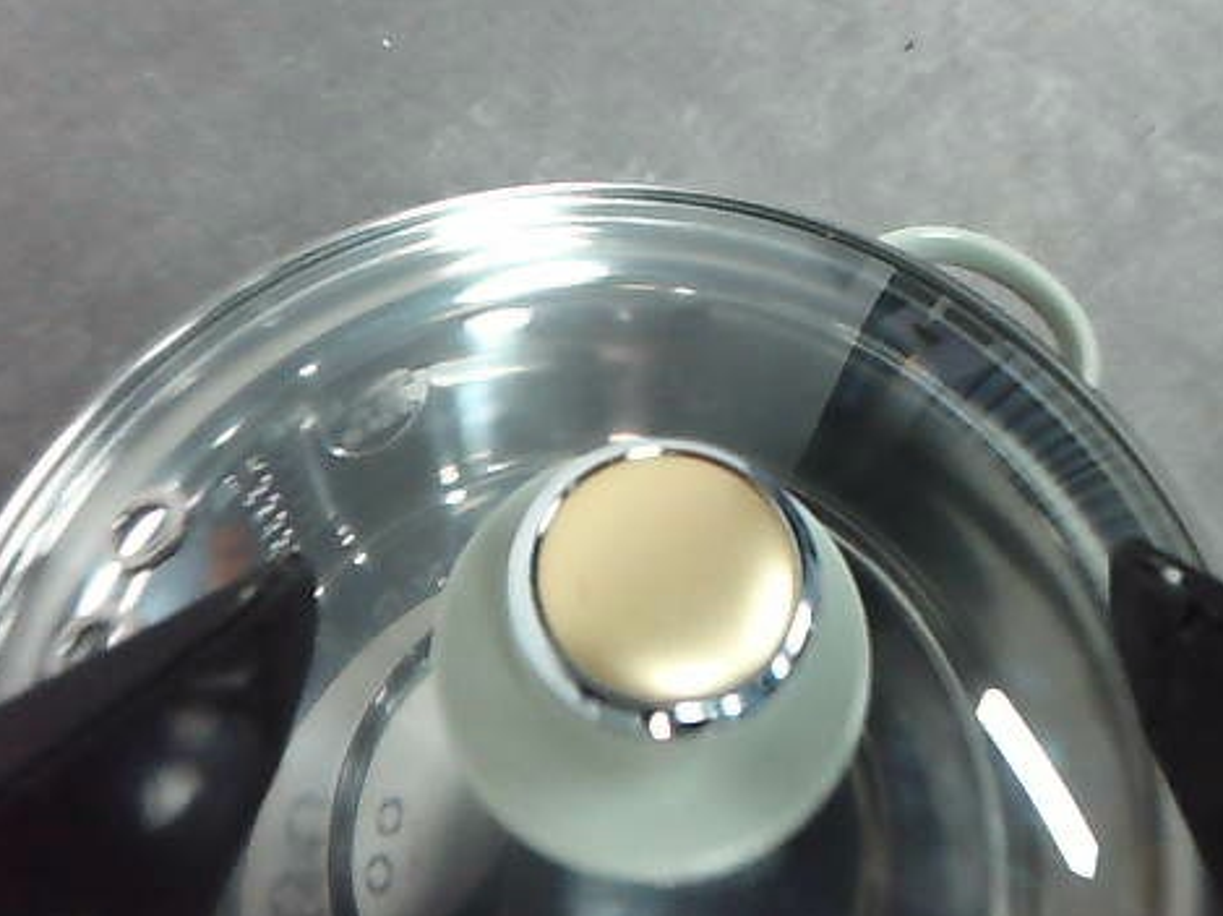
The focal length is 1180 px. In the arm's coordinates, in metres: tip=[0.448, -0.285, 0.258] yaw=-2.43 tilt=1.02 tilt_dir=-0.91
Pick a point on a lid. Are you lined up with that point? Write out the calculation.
Lid: pixel (616, 580)
Spot straight below the gripper: (693, 719)
Gap right in the image: about -0.012 m
Gap up in the image: about 0.020 m
Image right, in the arm's axes = (cos(yaw), sin(yaw)) = (cos(-2.43), sin(-2.43)) = (-0.757, -0.653)
Image up, in the arm's axes = (-sin(yaw), cos(yaw)) = (0.653, -0.757)
Move = gap right * image right + gap up * image up = -0.012 * (-0.757, -0.653) + 0.020 * (0.653, -0.757) = (0.022, -0.007) m
Goal = tip + move = (0.448, -0.285) + (0.022, -0.007) = (0.470, -0.292) m
Distance to move = sqrt(0.022^2 + (-0.007)^2) = 0.023 m
Lined up (within 0.02 m)? 0.023 >= 0.02, so no
